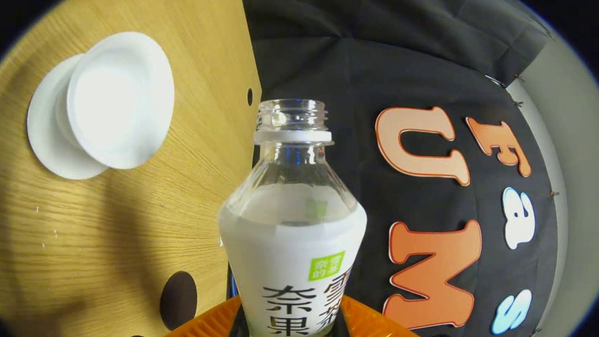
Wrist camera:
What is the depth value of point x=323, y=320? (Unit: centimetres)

7.8 cm

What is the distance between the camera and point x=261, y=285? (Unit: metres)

0.069 m

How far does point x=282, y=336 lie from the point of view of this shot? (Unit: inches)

3.0 in

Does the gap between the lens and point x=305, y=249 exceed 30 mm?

yep

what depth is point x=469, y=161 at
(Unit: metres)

0.558 m

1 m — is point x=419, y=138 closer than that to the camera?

yep

